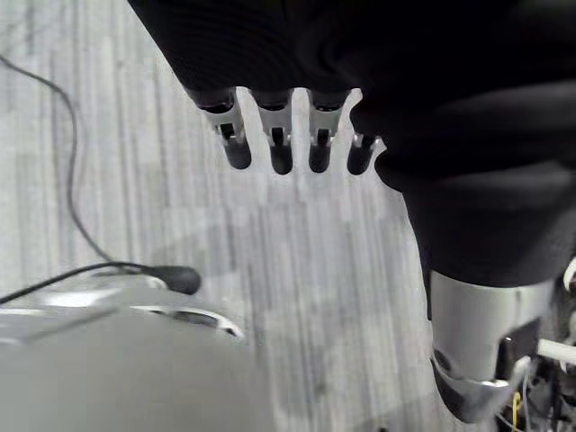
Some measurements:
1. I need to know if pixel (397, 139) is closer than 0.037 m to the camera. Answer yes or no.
no
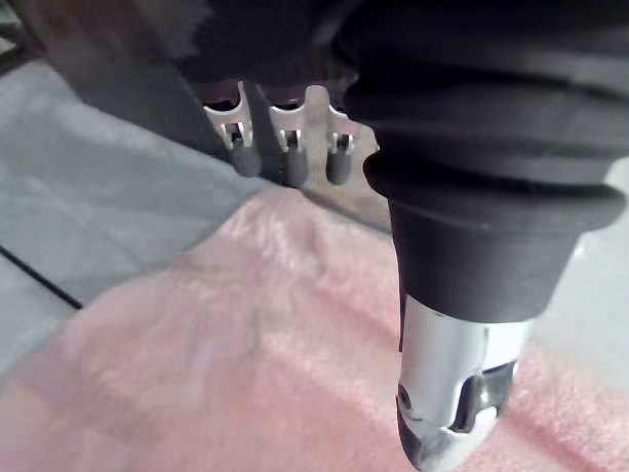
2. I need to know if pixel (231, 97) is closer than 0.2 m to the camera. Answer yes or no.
yes
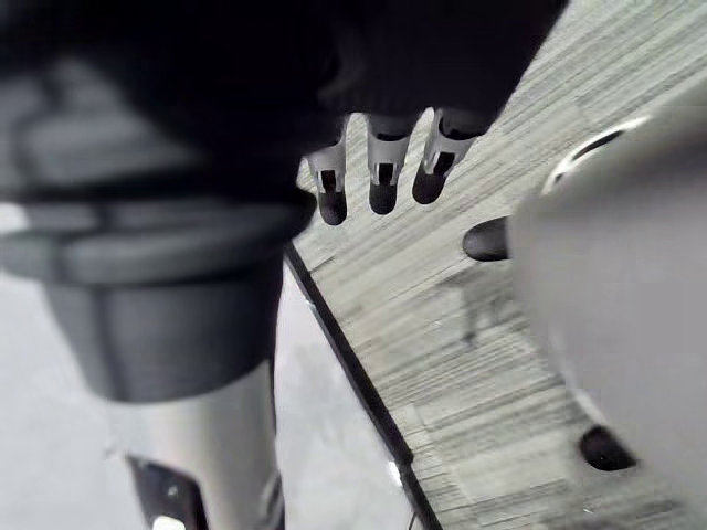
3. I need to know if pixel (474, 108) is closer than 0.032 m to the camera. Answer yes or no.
no
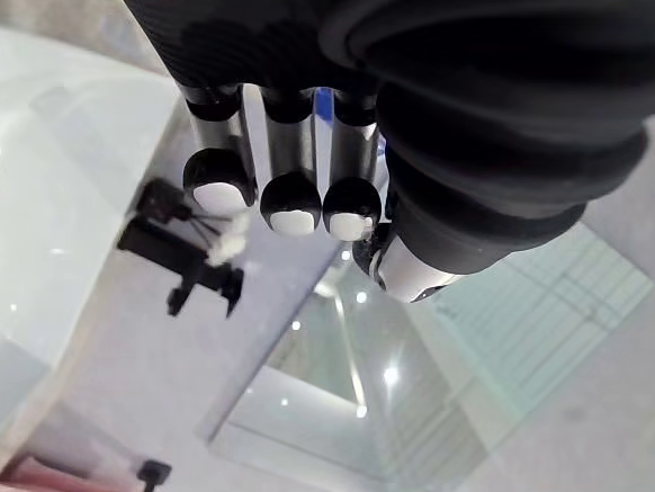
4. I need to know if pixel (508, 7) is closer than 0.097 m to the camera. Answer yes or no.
yes
